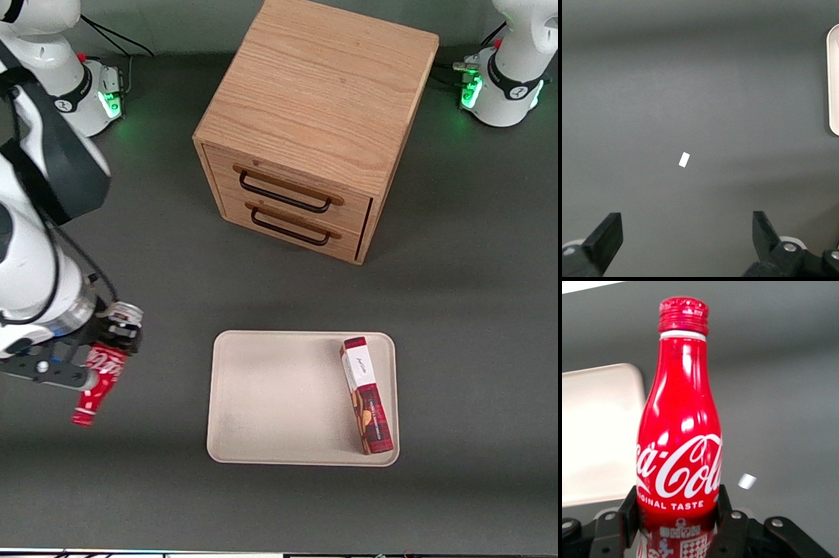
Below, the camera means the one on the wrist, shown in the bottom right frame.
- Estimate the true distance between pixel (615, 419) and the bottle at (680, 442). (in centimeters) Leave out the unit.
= 36.9
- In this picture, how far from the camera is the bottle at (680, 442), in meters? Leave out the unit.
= 0.104
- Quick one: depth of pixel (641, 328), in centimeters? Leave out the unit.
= 42.8
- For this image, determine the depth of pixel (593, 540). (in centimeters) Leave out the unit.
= 8.3
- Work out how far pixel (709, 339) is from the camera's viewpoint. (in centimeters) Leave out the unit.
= 43.4
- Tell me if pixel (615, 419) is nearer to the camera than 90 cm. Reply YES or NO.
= YES.
